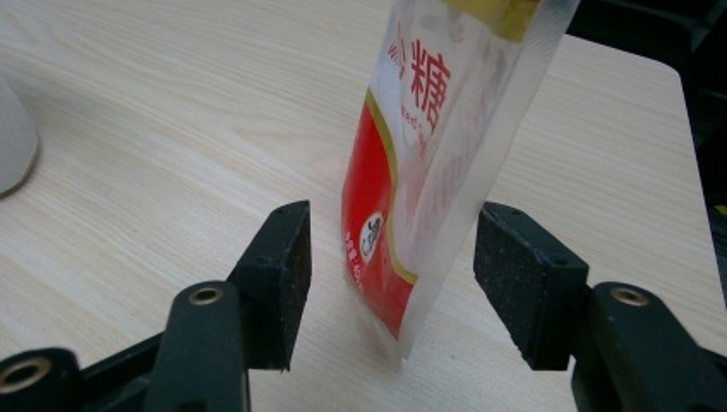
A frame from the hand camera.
I need to know if pixel (x=520, y=308) is closer than 4 cm to the camera. (yes/no)
No.
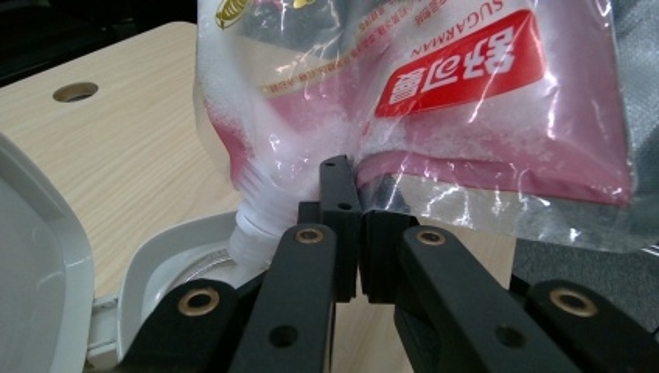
I need to know if pixel (x=344, y=310) is closer than 34 cm to the camera. (yes/no)
Yes.
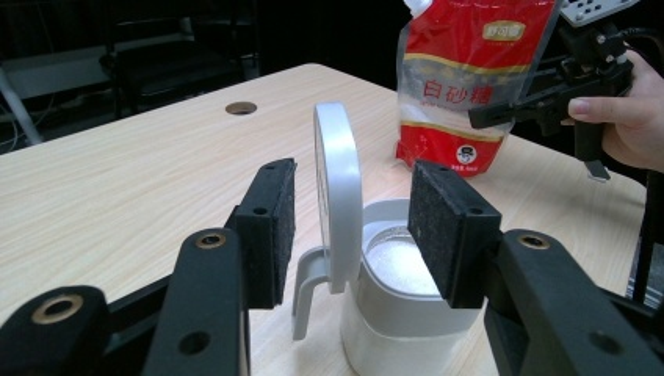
I need to know if pixel (x=472, y=231) is closer than 11 cm to the camera. (yes/no)
Yes.
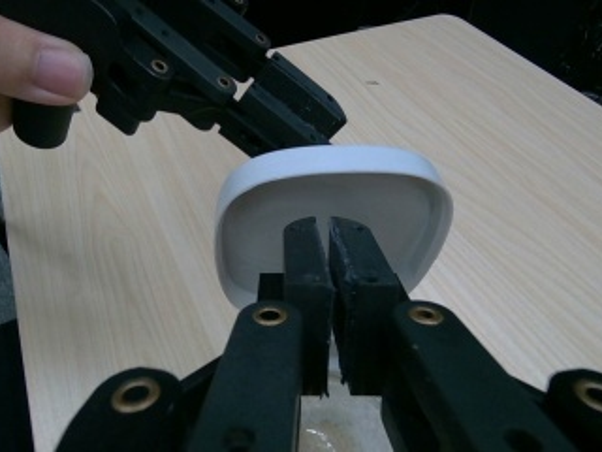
I need to know if pixel (x=427, y=125) is closer than 20 cm to the camera. (yes/no)
No.
